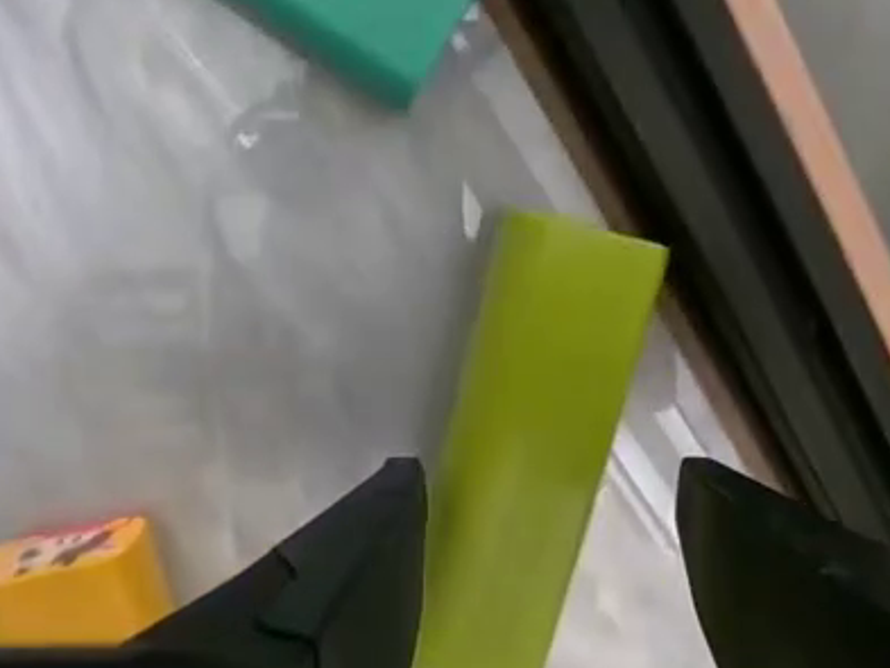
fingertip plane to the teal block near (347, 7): 1.0cm
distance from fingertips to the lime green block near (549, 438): 0.9cm
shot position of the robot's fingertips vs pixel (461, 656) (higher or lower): higher
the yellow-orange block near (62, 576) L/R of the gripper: left
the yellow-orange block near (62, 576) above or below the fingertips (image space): below
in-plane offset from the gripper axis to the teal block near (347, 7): left by 2.8cm, then up by 6.6cm
